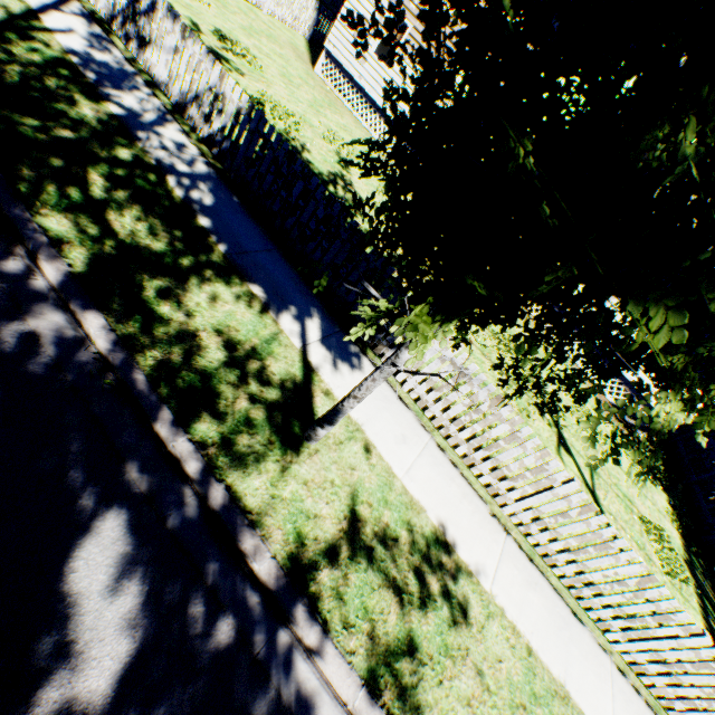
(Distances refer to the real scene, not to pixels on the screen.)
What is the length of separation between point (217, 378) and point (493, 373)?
6.79 meters

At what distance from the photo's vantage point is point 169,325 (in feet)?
13.0

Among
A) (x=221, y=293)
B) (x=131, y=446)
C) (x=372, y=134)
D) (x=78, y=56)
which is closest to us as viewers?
(x=131, y=446)

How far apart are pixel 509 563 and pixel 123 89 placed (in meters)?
9.68

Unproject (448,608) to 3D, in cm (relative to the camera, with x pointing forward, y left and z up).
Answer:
(403, -103, -283)

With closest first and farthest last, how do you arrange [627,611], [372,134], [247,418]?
[247,418], [627,611], [372,134]

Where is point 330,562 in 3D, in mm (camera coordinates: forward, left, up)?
(3520, 269, -2018)

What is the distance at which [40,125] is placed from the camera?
450 centimetres

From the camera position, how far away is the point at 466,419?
558 cm

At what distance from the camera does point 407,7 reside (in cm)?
1309

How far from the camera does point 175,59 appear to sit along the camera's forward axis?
6453 mm

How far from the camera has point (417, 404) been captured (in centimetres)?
608

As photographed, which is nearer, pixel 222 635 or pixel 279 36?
pixel 222 635

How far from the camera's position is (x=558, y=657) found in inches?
181

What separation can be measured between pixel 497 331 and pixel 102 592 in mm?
10360

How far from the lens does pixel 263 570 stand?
3125 millimetres

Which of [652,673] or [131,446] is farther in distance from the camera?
[652,673]

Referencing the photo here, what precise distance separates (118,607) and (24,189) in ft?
14.0

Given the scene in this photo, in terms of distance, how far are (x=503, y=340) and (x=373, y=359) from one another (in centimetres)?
612

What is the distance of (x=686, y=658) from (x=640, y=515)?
318 cm

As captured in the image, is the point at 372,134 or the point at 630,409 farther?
the point at 372,134

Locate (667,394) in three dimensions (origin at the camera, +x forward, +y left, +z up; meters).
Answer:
(2.23, -1.94, -0.23)

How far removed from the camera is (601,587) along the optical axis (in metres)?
5.25
